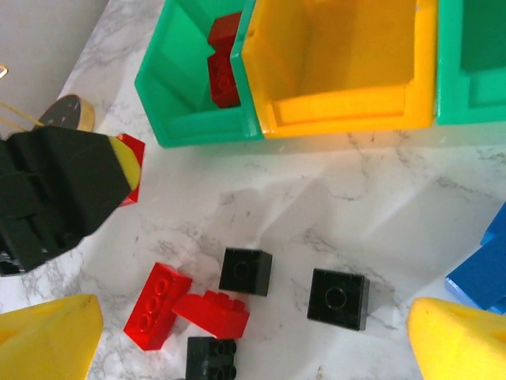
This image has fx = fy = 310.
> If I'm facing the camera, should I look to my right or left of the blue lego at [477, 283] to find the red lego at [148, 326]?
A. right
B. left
A. right
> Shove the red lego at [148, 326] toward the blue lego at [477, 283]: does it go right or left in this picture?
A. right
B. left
A. right
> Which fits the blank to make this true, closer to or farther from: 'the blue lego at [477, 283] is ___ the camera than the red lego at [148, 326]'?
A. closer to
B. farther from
A. closer to
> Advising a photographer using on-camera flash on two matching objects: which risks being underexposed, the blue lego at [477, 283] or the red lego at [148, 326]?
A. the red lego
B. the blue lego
A. the red lego
